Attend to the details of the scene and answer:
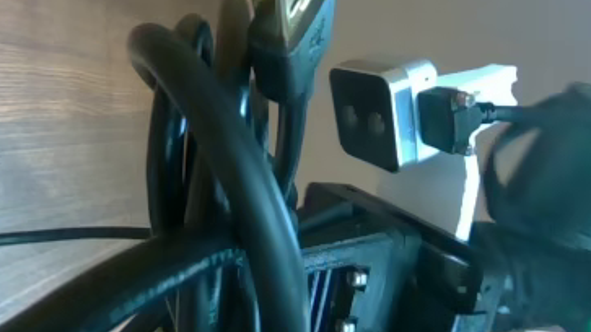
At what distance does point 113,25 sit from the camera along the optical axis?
0.473 metres

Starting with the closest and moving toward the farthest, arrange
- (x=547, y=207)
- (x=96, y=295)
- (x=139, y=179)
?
(x=96, y=295)
(x=547, y=207)
(x=139, y=179)

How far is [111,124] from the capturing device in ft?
1.523

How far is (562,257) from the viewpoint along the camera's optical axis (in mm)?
260

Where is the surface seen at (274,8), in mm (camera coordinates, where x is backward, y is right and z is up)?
(-94, -4, 28)

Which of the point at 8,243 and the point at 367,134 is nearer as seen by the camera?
the point at 367,134

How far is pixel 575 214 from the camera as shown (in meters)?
0.247

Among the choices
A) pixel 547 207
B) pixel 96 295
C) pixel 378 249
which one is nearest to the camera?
pixel 96 295

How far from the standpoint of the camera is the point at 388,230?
0.202 meters

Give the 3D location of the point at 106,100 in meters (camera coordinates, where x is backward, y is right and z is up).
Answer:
(-0.456, -0.168, 0.059)

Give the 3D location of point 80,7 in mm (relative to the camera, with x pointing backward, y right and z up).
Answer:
(-421, -177, 131)

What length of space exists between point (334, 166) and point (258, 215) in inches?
32.99

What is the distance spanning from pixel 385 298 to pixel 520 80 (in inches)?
28.70

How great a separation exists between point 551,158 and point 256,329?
8.22 inches

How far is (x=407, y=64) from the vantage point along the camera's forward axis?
0.680 ft

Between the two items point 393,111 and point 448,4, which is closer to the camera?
point 393,111

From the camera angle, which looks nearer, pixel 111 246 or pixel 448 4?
pixel 111 246

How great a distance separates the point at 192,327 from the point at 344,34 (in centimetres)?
84.6

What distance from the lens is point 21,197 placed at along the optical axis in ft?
1.131

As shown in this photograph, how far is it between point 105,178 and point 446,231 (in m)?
0.324

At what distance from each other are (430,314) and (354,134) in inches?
3.12

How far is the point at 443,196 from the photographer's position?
219 mm

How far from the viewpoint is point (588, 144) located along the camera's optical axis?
23.4cm
